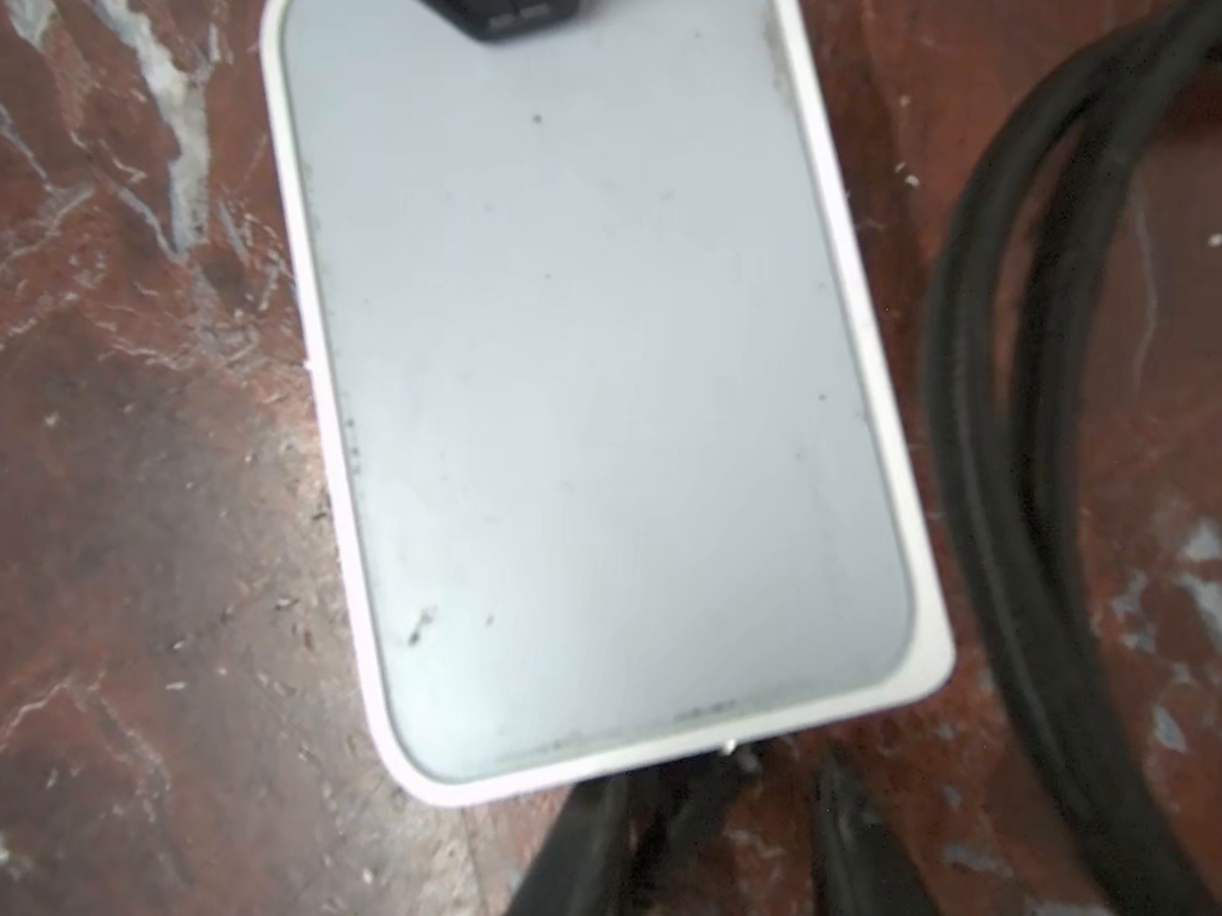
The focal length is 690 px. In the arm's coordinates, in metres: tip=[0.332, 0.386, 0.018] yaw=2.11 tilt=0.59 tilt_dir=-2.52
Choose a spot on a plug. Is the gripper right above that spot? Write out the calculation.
Plug: pixel (697, 818)
Spot straight below the gripper: (705, 766)
Error right in the picture ~ -0.001 m
Error up in the picture ~ -0.007 m
Picture right, in the arm's axes = (cos(yaw), sin(yaw)) = (cos(2.11), sin(2.11)) = (-0.513, 0.858)
Picture up, in the arm's axes = (-sin(yaw), cos(yaw)) = (-0.858, -0.513)
Move = error right * picture right + error up * picture up = -0.001 * (-0.513, 0.858) + (-0.007) * (-0.858, -0.513) = (0.007, 0.003) m
Target = tip + move = (0.332, 0.386) + (0.007, 0.003) = (0.339, 0.389) m
Distance to move = sqrt(0.007**2 + 0.003**2) = 0.008 m
Lined up (within 0.02 m)? 0.008 < 0.02, so yes
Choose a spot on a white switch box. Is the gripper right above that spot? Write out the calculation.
White switch box: pixel (606, 345)
Spot straight below the gripper: (705, 766)
Error right in the picture ~ -0.011 m
Error up in the picture ~ 0.053 m
Picture right, in the arm's axes = (cos(yaw), sin(yaw)) = (cos(2.11), sin(2.11)) = (-0.513, 0.858)
Picture up, in the arm's axes = (-sin(yaw), cos(yaw)) = (-0.858, -0.513)
Move = error right * picture right + error up * picture up = -0.011 * (-0.513, 0.858) + 0.053 * (-0.858, -0.513) = (-0.040, -0.037) m
Target = tip + move = (0.332, 0.386) + (-0.040, -0.037) = (0.292, 0.349) m
Distance to move = sqrt((-0.040)**2 + (-0.037)**2) = 0.054 m
Lined up (within 0.02 m)? 0.054 >= 0.02, so no
